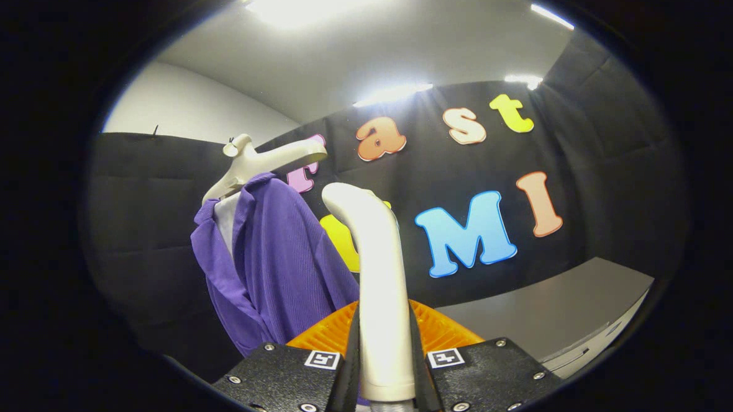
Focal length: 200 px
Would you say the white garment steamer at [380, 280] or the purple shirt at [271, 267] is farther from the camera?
the purple shirt
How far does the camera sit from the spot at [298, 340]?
approximately 7.4 centimetres
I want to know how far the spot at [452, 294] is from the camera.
approximately 67.1 centimetres
